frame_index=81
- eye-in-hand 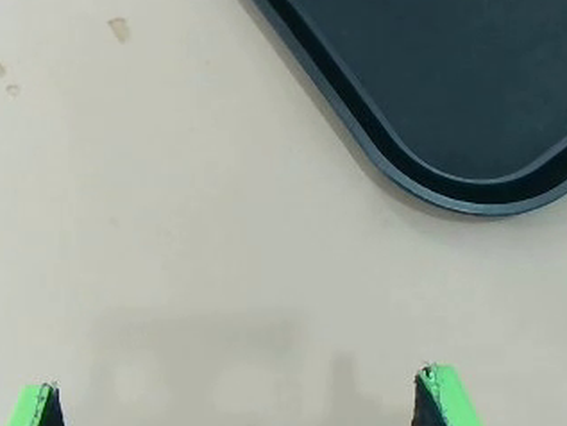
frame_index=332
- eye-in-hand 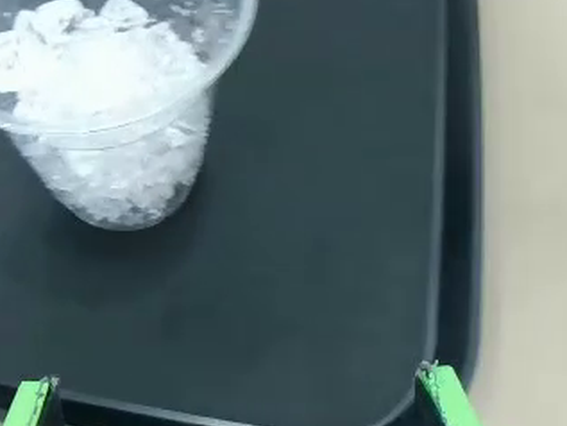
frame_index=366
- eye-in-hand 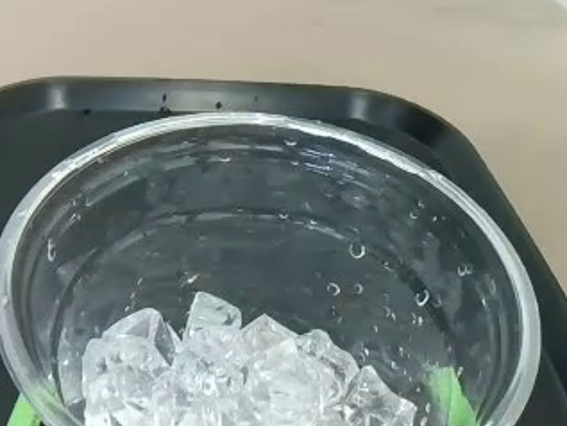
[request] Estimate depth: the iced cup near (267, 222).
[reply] The depth is 15 cm.
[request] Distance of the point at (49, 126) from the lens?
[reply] Roughly 30 cm from the viewpoint.
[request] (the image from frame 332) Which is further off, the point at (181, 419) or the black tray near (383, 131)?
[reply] It would be the black tray near (383, 131).
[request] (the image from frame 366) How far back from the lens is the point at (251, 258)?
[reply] That's 15 cm.
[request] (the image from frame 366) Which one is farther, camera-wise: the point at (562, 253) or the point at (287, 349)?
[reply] The point at (562, 253), it's more distant.
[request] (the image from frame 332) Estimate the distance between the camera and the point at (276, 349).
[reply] 23 cm from the camera.
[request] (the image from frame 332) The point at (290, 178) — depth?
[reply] That's 25 cm.
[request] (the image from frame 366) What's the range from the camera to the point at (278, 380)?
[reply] Close to 13 cm.
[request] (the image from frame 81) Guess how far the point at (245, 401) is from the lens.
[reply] I'd estimate 24 cm.
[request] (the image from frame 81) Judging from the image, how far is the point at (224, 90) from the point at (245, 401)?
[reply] Roughly 12 cm.
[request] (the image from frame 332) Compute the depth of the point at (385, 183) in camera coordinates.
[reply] About 26 cm from the camera.
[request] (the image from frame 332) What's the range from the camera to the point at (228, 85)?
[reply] Somewhere near 27 cm.
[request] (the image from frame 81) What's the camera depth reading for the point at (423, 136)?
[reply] I'd say 25 cm.
